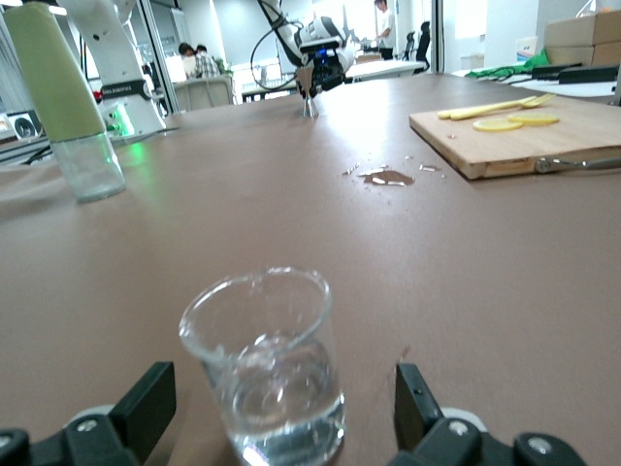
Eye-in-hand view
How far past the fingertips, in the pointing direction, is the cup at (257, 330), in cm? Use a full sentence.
The forward offset of the cup at (257, 330) from the gripper's fingertips along the gripper's pointing direction is 4.0 cm.

